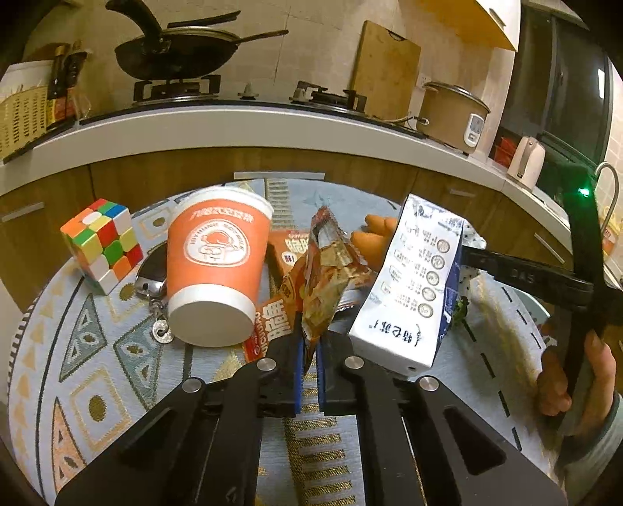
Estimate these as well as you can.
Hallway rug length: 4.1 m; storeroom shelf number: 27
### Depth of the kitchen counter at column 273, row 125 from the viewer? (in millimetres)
approximately 281mm

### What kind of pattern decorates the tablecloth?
Geometric triangles and diamonds

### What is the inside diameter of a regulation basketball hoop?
A regulation basketball hoop has an inside diameter of 18 inches, or about 46 centimetres.

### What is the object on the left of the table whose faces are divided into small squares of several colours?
It is a puzzle cube of the Rubik's type.

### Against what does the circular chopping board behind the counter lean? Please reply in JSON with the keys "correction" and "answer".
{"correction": "The chopping board is rectangular, not circular.", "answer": "the tiled wall"}

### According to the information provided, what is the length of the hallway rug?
4.1 m

